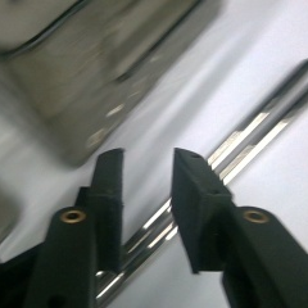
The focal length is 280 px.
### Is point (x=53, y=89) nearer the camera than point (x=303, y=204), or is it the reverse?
point (x=53, y=89)

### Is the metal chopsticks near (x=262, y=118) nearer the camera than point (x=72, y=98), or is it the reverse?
point (x=72, y=98)

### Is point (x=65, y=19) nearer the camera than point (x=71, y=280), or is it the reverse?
point (x=71, y=280)

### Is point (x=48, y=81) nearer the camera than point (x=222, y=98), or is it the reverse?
point (x=48, y=81)

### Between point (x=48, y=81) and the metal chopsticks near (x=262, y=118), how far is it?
roughly 4.4 inches

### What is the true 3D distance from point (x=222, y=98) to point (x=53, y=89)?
roughly 3.9 inches

